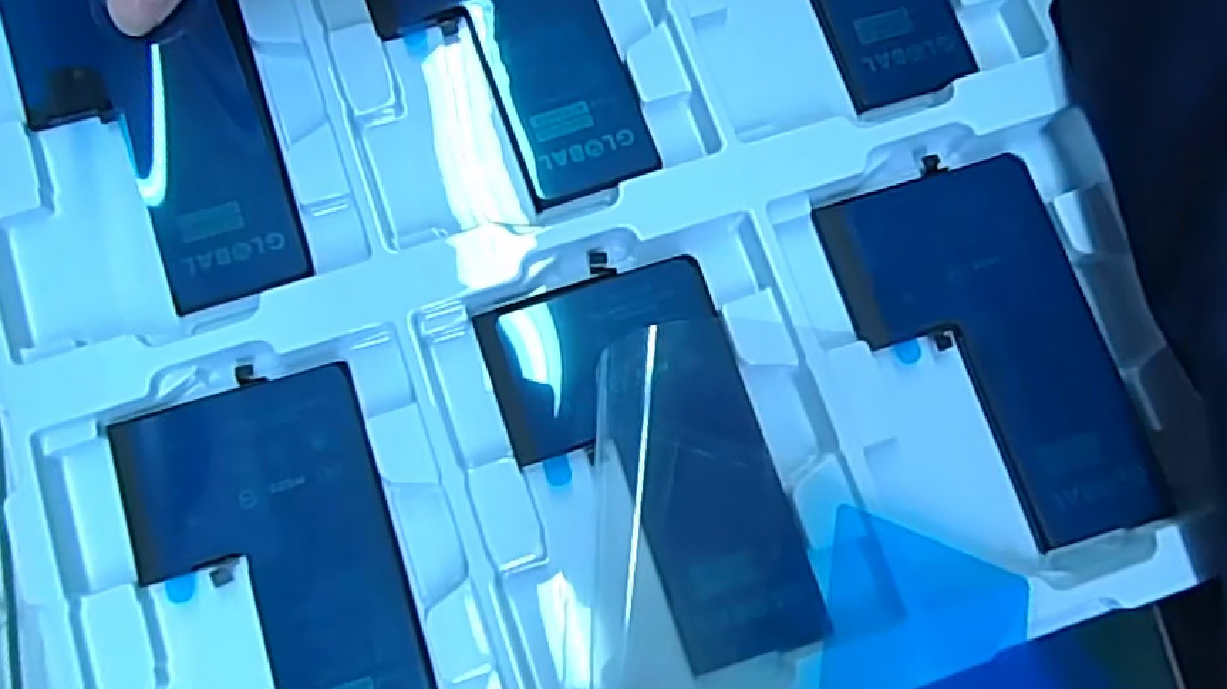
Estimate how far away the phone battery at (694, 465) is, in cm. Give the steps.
Endpoints: (578, 283), (726, 669)
Physical size ≈ 11.2 cm
Size in pixels = √((726 − 578)² + (669 − 283)²) = 413 px
Focal length ≈ 850 px
Depth = focal length × physical size / size in pixels = 850 × 11.2 / 413 = 23.1 cm
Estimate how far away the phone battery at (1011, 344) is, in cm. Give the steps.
Endpoints: (912, 182), (1076, 545)
Physical size ≈ 11.2 cm
Size in pixels = √((1076 − 912)² + (545 − 182)²) = 398 px
Depth = focal length × physical size / size in pixels = 850 × 11.2 / 398 = 23.9 cm
